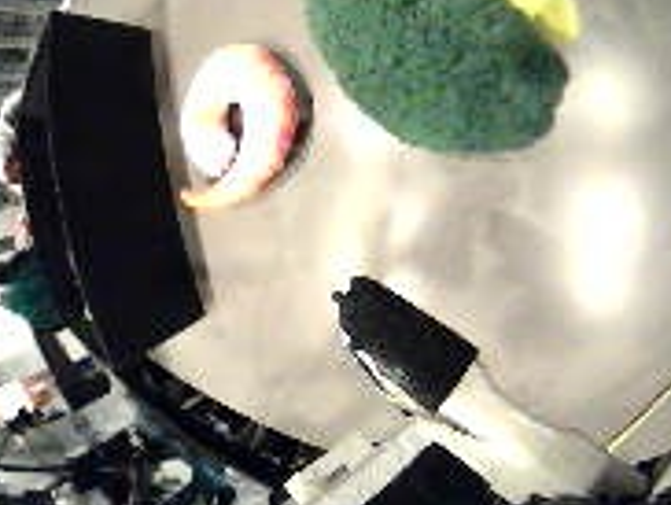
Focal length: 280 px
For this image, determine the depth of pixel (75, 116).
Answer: 7.2 in.
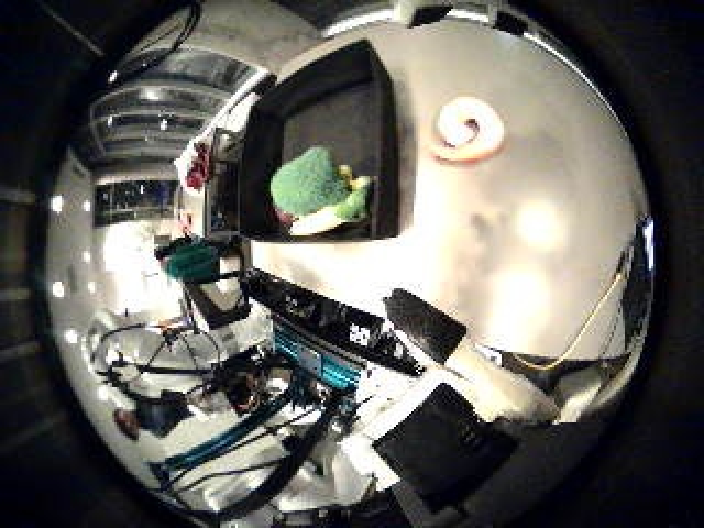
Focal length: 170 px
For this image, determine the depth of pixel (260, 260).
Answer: 23.5 in.
